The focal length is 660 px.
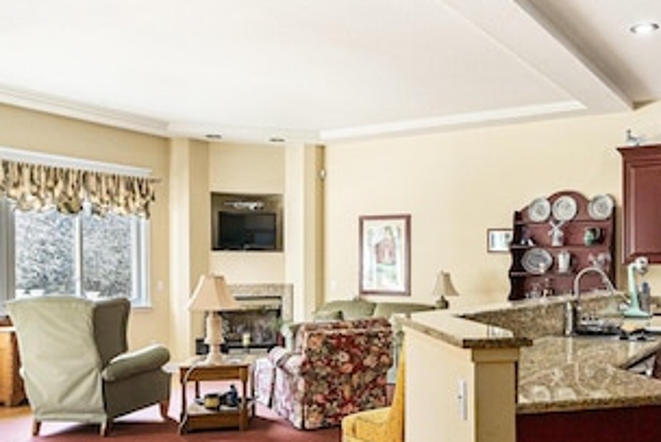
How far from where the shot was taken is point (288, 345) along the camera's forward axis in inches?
230

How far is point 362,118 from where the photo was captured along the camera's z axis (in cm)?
760

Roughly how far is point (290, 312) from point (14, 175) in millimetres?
3212

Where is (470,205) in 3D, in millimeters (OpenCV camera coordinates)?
(1594, -170, 7261)

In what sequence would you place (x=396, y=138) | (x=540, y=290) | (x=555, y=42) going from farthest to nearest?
(x=396, y=138) > (x=540, y=290) > (x=555, y=42)

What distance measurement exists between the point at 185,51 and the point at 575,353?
3.92 metres

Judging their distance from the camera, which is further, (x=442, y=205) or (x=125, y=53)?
(x=442, y=205)

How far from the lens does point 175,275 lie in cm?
853

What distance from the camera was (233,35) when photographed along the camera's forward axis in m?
5.01

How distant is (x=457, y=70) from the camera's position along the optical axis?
18.1 feet

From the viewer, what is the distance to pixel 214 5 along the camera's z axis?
14.5 ft

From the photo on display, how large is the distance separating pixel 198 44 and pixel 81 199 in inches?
125

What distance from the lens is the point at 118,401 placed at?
5.29 meters

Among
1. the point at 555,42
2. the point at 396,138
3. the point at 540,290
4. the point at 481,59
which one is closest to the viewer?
the point at 555,42

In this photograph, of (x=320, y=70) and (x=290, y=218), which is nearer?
(x=320, y=70)

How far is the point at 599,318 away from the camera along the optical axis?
3.91 meters

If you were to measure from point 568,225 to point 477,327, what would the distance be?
15.9 feet

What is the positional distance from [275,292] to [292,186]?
4.45ft

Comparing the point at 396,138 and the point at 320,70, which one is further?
the point at 396,138

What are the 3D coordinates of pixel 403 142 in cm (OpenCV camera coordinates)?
(91, -92, 791)

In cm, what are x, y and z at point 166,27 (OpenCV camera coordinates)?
(-105, -129, 491)

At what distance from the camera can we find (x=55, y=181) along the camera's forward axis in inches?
298

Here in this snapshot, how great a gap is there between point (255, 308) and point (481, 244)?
3.00 metres
